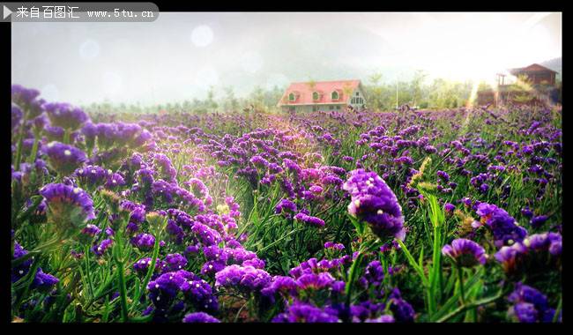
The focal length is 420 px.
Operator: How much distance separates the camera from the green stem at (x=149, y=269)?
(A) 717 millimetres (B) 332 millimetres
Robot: A
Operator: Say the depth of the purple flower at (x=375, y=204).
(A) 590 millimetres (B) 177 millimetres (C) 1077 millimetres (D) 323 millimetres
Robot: A
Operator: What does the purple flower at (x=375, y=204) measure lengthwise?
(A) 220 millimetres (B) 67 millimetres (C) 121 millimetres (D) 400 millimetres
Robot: C
